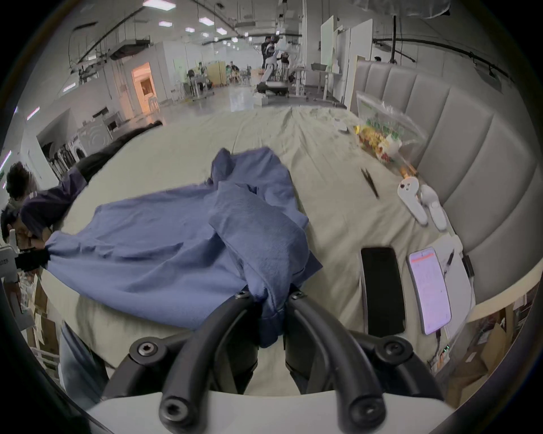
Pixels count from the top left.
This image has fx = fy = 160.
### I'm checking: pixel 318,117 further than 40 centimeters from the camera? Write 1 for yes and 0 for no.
1

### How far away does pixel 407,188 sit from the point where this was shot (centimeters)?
30.5

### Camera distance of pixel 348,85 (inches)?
83.0

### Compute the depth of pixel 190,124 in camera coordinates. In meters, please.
0.706

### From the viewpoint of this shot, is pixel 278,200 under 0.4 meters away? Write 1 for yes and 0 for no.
1

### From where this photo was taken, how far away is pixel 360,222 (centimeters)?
28.5

